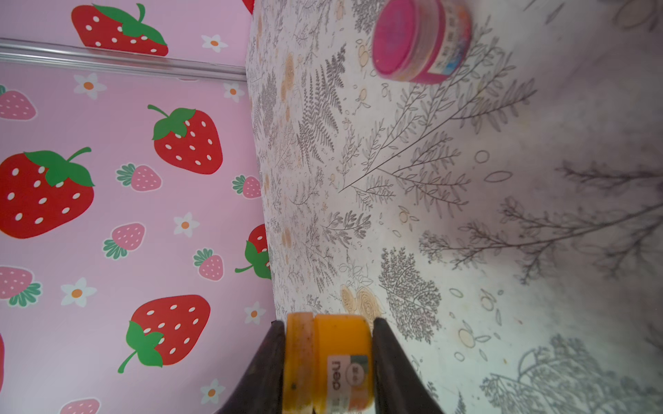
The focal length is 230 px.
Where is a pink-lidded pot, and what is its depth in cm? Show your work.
Position in the image: (422, 36)
Opposite edges: (373, 42), (470, 42)
Size in pixels = 470 - 373 = 97 px
True size ~ 4.4 cm
Depth = focal length * true size / size in pixels = 230 * 4.4 / 97 = 10.4 cm
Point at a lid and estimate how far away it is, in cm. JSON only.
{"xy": [397, 23], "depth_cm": 10.3}
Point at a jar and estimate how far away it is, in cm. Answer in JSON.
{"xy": [328, 365], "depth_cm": 7.8}
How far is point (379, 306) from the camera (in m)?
0.198
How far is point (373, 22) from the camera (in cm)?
16.9
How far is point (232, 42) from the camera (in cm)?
60.6
